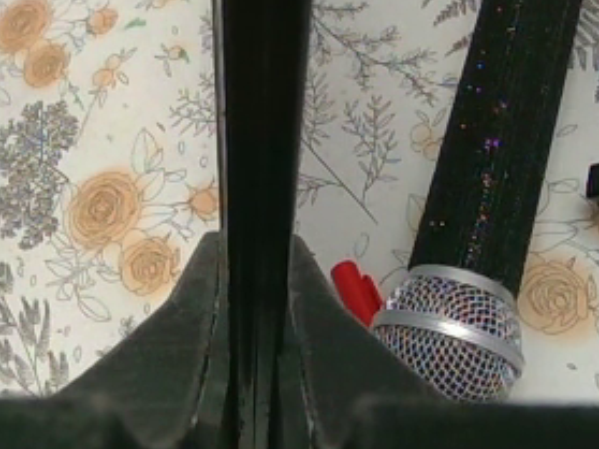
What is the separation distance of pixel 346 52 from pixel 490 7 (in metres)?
0.079

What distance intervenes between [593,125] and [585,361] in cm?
9.3

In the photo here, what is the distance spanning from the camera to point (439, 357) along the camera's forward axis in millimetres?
271

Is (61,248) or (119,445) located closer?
(119,445)

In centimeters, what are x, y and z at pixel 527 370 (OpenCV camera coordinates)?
(8.0, 5.1, 30.5)

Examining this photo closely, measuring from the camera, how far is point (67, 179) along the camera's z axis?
0.413 m

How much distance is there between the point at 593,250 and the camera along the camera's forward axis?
1.028 ft

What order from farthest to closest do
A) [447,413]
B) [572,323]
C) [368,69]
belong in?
[368,69]
[572,323]
[447,413]

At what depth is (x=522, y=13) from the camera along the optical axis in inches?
12.51

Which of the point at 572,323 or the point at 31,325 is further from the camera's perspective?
the point at 31,325

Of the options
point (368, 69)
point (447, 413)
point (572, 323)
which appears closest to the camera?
point (447, 413)

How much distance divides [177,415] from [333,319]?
3.4 cm

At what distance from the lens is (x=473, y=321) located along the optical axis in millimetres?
273

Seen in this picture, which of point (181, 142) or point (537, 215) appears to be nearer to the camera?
point (537, 215)

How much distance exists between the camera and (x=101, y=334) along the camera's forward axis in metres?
0.371

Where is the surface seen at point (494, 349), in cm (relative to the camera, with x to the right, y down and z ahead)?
(6.1, 3.9, 27.1)

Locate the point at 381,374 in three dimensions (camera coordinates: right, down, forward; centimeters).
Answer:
(0.8, 1.5, 9.0)

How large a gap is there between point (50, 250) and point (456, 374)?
21.4 cm

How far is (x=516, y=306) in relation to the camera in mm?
292

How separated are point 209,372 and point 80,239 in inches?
12.63

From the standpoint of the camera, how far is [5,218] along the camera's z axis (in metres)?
0.417

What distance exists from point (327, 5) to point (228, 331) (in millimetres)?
323

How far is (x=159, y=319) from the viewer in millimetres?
104
